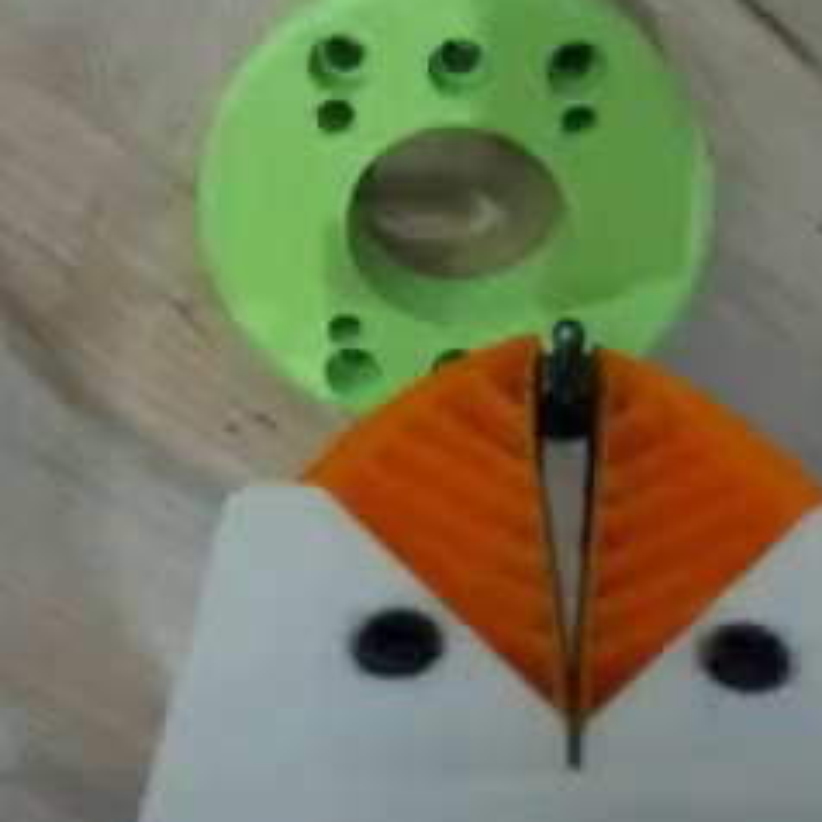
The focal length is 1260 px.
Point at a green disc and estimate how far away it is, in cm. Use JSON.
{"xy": [461, 46], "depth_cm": 20.7}
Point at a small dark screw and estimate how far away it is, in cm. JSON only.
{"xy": [398, 633], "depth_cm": 14.8}
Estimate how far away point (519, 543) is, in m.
0.162
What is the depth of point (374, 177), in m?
0.231
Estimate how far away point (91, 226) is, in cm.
23.5
